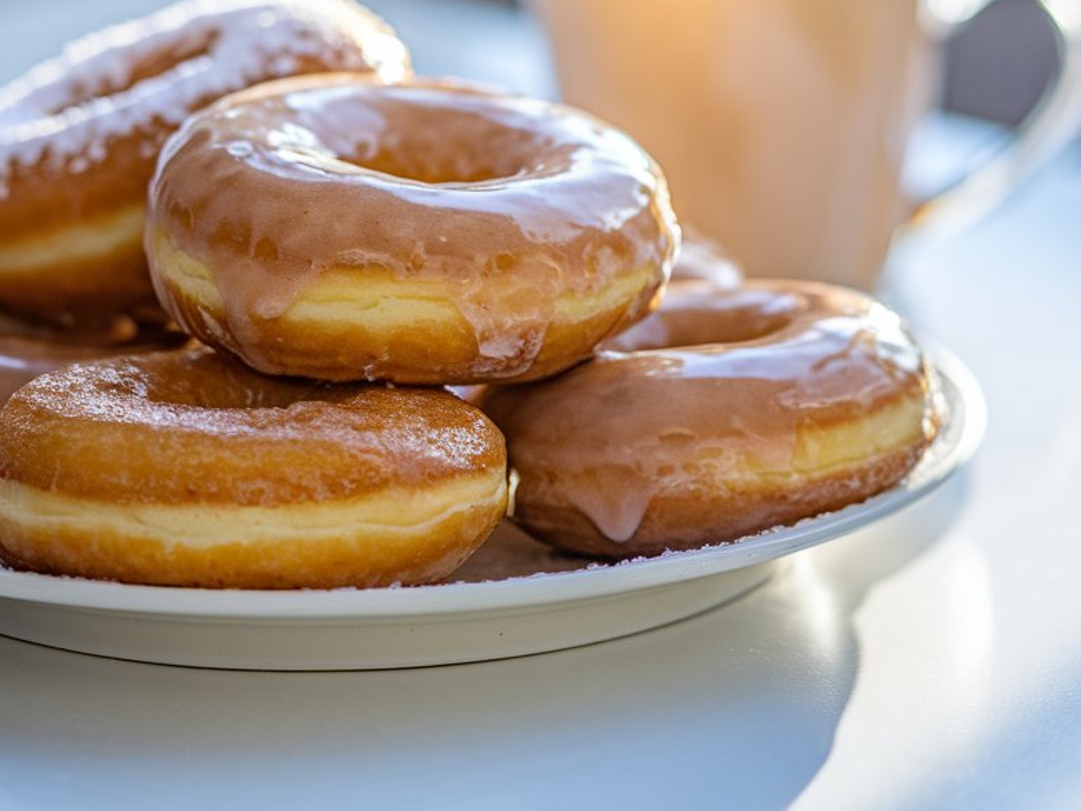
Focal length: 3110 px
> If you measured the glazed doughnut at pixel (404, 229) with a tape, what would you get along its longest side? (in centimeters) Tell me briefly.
8.7 centimetres or so.
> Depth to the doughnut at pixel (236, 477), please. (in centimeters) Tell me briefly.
Depth: 49.3 centimetres.
